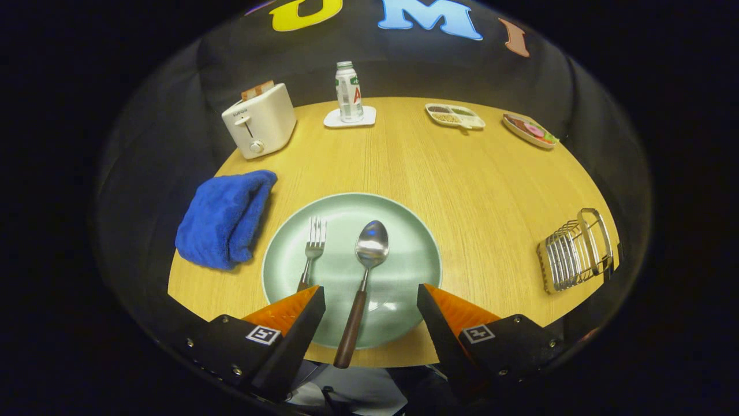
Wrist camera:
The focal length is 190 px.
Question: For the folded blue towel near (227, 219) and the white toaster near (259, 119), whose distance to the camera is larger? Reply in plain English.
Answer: From the camera's viewpoint, the farther of the folded blue towel near (227, 219) and the white toaster near (259, 119) is the white toaster.

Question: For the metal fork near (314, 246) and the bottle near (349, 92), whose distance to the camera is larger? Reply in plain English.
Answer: From the camera's viewpoint, the farther of the metal fork near (314, 246) and the bottle near (349, 92) is the bottle.

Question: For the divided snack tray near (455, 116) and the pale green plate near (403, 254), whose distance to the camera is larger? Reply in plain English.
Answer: From the camera's viewpoint, the farther of the divided snack tray near (455, 116) and the pale green plate near (403, 254) is the divided snack tray.

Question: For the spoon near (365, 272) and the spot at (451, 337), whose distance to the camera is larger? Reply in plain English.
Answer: From the camera's viewpoint, the farther of the spoon near (365, 272) and the spot at (451, 337) is the spoon near (365, 272).

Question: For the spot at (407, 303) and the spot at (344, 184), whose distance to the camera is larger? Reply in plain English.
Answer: From the camera's viewpoint, the farther of the spot at (407, 303) and the spot at (344, 184) is the spot at (344, 184).

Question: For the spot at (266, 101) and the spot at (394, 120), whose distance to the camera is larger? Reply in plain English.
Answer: From the camera's viewpoint, the farther of the spot at (266, 101) and the spot at (394, 120) is the spot at (394, 120).

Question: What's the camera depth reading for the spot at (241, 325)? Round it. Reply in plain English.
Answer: The spot at (241, 325) lies at roughly 6 cm from the camera.

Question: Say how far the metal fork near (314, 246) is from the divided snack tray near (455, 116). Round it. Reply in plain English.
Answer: A string stretched from the metal fork near (314, 246) to the divided snack tray near (455, 116) would measure 50 cm.

